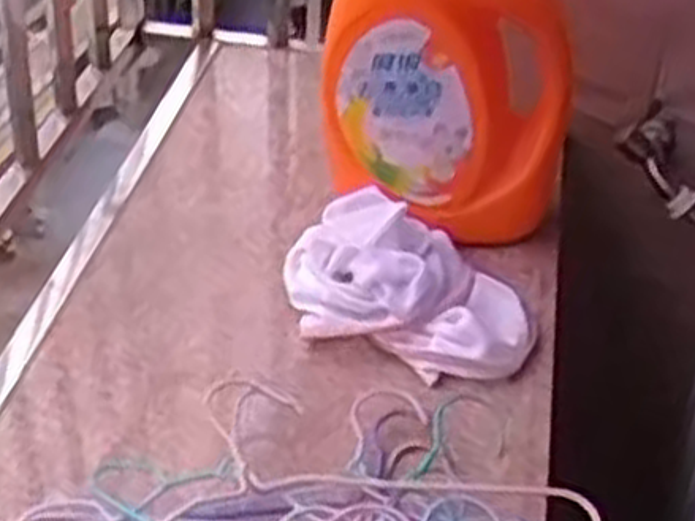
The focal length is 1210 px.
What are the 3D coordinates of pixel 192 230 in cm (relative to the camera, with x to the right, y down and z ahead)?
(-15.0, -2.9, 117.5)

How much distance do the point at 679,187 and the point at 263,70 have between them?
1.639 feet

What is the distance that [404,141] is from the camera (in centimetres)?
104.4

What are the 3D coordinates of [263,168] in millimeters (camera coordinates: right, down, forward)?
(-86, -95, 1247)

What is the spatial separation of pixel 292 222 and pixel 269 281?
2.73 inches

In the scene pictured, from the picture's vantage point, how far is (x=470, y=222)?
107.9 centimetres

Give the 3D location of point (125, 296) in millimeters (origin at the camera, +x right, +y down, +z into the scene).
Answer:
(-212, 35, 1165)

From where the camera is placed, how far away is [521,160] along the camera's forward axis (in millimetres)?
1082

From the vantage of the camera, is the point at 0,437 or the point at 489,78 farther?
the point at 0,437

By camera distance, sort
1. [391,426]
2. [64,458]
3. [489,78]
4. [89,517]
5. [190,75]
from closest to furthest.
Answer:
[89,517] → [391,426] → [489,78] → [64,458] → [190,75]

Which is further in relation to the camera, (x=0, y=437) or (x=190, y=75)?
(x=190, y=75)

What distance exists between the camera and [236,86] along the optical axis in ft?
4.514

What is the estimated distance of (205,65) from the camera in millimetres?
1410

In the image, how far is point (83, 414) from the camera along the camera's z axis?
3.861 ft

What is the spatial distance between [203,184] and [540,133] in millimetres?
360

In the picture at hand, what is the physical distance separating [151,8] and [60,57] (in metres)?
0.235

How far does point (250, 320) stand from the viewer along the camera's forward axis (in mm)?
1080

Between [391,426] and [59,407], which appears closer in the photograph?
[391,426]

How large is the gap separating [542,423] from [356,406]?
0.140m

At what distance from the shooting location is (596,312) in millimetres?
1180

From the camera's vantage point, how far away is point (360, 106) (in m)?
1.041

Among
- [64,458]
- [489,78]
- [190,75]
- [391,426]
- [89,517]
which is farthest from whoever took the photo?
[190,75]

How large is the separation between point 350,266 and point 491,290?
0.123 metres
